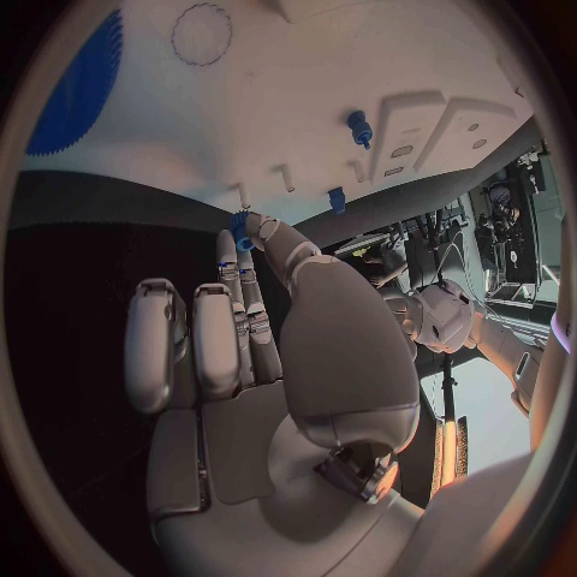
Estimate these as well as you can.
Estimate how far pixel (x=308, y=107) lies from pixel (x=260, y=204) in the physical scene.
(a) 20.9 cm
(b) 11.5 cm
(c) 3.5 cm
(d) 6.3 cm
=> b
Find the distance between pixel (x=341, y=112) and the camera.
(a) 3.7 cm
(b) 7.9 cm
(c) 11.5 cm
(d) 5.4 cm
=> b
Depth reading at pixel (x=155, y=158)?
(a) 22.9 cm
(b) 6.8 cm
(c) 12.5 cm
(d) 42.0 cm
=> b
distance from camera to pixel (x=260, y=204)?
(a) 18.0 cm
(b) 8.8 cm
(c) 36.8 cm
(d) 75.1 cm
=> a
Could you estimate how far pixel (x=356, y=167) is from the camera?
(a) 13.7 cm
(b) 5.1 cm
(c) 3.1 cm
(d) 8.3 cm
=> a
farther from camera: pixel (x=390, y=192) or pixel (x=308, y=107)?
(a) pixel (x=390, y=192)
(b) pixel (x=308, y=107)
=> a
Work out how far pixel (x=308, y=158) is from the camera's viewpoint.
(a) 12.2 cm
(b) 85.4 cm
(c) 23.3 cm
(d) 44.6 cm
=> a
